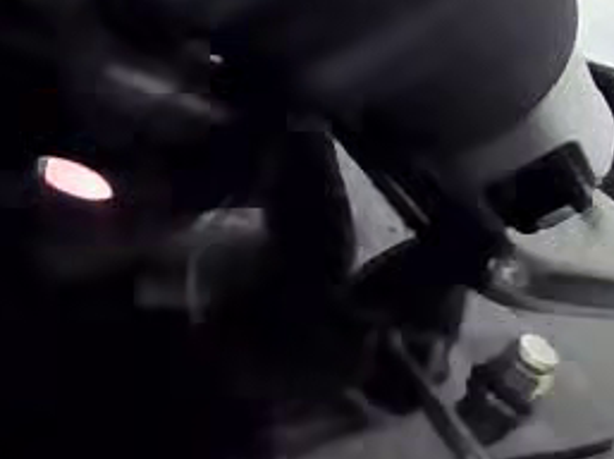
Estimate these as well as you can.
> the camera and the spot at column 194, row 92 less than 300 mm apart? True or false?
true
> Is the gap between the camera and the spot at column 567, row 194 smaller than 70 mm? True or false?
false
> How far is the spot at column 555, row 144 from me, looking through this camera?
approximately 134 mm
> I want to know how far the spot at column 416, row 450 is from the camera.
approximately 133 mm
